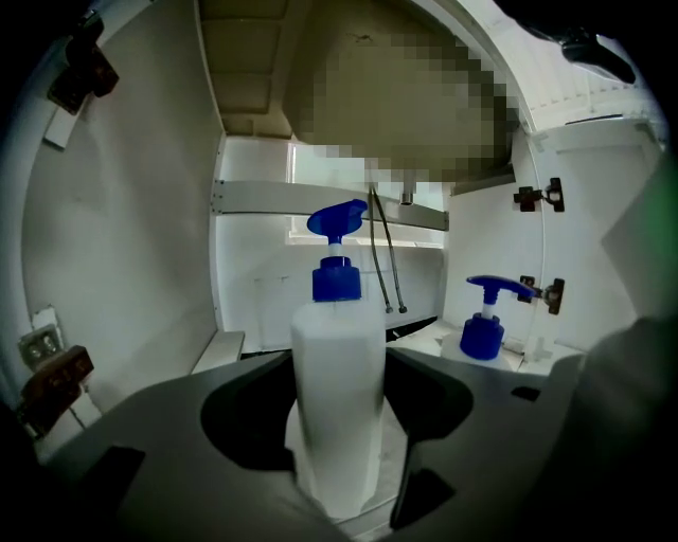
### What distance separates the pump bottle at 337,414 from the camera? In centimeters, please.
6.5 centimeters

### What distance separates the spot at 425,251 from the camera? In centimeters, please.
63.1 centimeters

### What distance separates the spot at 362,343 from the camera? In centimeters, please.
6.8 centimeters

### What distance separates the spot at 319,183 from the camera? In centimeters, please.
45.5 centimeters

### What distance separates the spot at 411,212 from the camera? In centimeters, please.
53.5 centimeters

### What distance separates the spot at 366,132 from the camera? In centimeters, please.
24.9 centimeters

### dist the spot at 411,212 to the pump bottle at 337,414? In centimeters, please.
61.2 centimeters

